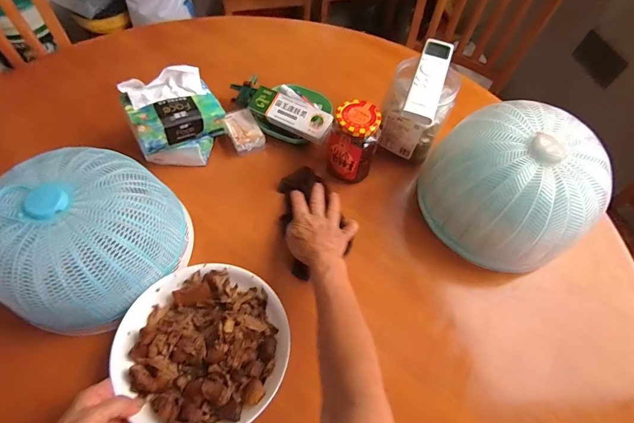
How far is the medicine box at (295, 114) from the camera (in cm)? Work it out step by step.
Edge pixels: (253, 93), (328, 134)
Actual size ≈ 14.4 cm
Size in pixels = √((328 − 253)² + (134 − 93)²) = 85 px
Focal length ≈ 350 px
Depth = focal length × actual size ÷ size in pixels = 350 × 14.4 ÷ 85 = 59.3 cm
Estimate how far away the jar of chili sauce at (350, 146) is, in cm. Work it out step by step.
Edge pixels: (363, 100), (343, 182)
Actual size ≈ 13.3 cm
Size in pixels = √((363 − 343)² + (182 − 100)²) = 84 px
Depth = focal length × actual size ÷ size in pixels = 350 × 13.3 ÷ 84 = 55.4 cm
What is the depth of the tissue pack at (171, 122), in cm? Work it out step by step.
Edge pixels: (124, 113), (225, 113)
Actual size ≈ 16.2 cm
Size in pixels = 225 − 124 = 101 px
Depth = focal length × actual size ÷ size in pixels = 350 × 16.2 ÷ 101 = 56.1 cm
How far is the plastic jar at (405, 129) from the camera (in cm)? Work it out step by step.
Edge pixels: (449, 66), (412, 163)
Actual size ≈ 16.9 cm
Size in pixels = √((449 − 412)² + (163 − 66)²) = 104 px
Depth = focal length × actual size ÷ size in pixels = 350 × 16.9 ÷ 104 = 56.9 cm
